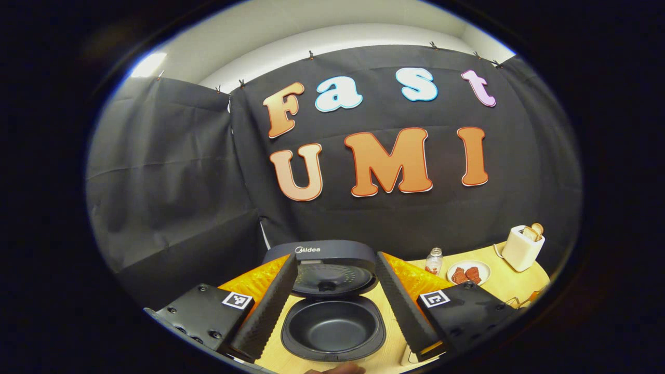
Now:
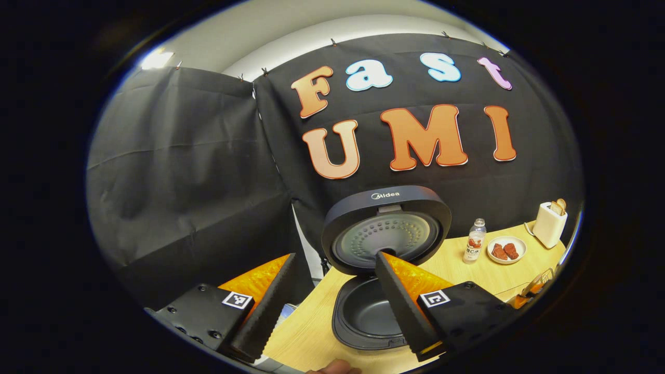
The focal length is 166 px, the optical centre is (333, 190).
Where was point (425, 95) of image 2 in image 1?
[394, 117]
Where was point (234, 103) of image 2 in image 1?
[207, 117]
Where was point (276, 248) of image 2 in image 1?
[244, 263]
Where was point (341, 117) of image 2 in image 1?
[306, 139]
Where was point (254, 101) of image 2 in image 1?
[228, 115]
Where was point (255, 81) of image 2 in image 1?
[232, 93]
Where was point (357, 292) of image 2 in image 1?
[303, 313]
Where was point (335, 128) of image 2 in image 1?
[300, 150]
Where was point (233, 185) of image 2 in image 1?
[202, 203]
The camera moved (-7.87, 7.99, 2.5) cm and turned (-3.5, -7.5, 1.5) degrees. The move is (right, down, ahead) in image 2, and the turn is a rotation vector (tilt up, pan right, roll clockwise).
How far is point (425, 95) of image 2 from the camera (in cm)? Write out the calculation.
Match in image 1: (394, 117)
Lens distortion: too large to triangulate
Depth by eye ~ 54.6 cm
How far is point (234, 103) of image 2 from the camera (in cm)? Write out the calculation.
Match in image 1: (207, 117)
Lens distortion: too large to triangulate
Depth by eye ~ 79.6 cm
